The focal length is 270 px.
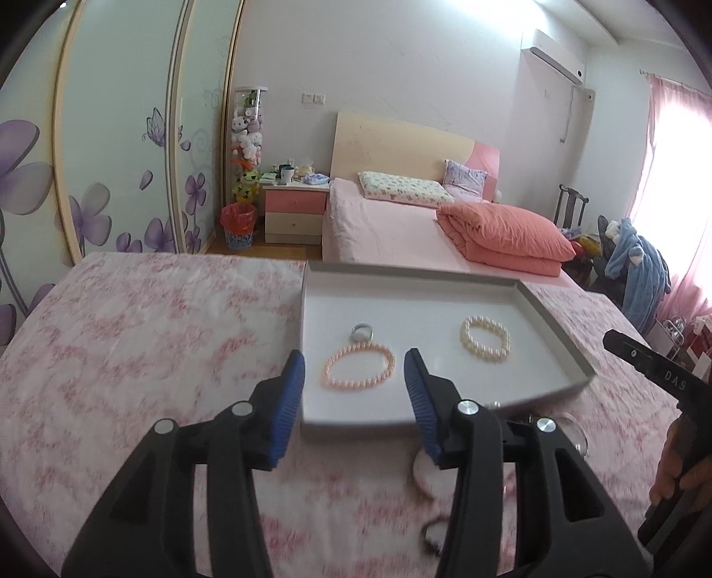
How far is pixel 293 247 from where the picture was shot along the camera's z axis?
1940 mm

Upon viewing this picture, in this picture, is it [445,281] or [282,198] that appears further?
[282,198]

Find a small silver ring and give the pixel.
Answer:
(363, 331)

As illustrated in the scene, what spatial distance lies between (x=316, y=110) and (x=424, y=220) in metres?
1.200

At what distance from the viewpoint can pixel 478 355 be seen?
0.273m

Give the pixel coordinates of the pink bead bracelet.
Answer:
[359,366]

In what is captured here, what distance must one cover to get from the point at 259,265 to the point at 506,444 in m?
0.356

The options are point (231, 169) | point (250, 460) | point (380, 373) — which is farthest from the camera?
point (231, 169)

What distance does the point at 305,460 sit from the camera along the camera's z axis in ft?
0.533

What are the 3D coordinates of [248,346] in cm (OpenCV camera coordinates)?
(-10.0, 5.3, 24.1)

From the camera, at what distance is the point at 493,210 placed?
1232 mm

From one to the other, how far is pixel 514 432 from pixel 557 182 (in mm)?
3329

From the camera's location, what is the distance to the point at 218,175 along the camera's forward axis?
1794mm

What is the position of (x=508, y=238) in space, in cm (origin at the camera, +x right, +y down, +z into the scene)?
(70.7, -23.9, 110.7)

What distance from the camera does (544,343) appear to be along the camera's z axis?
0.304 metres

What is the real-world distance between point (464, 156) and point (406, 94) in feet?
2.345

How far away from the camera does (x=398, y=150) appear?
6.341ft

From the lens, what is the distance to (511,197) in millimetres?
2312

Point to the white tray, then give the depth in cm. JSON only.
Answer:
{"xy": [552, 329], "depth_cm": 29.8}

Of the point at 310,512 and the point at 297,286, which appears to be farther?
the point at 297,286
